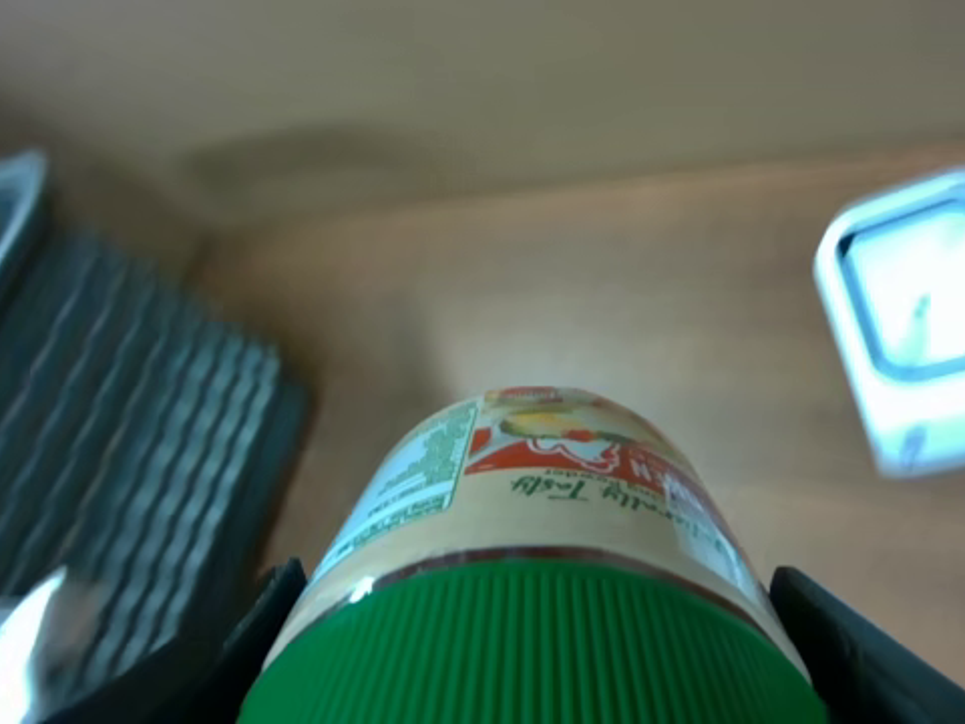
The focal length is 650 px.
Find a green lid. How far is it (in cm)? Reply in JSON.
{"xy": [497, 640], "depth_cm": 5.9}
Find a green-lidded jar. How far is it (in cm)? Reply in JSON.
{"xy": [533, 592], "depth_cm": 6.3}
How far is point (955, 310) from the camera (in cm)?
30.4
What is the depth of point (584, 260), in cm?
51.8
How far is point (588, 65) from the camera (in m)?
0.445
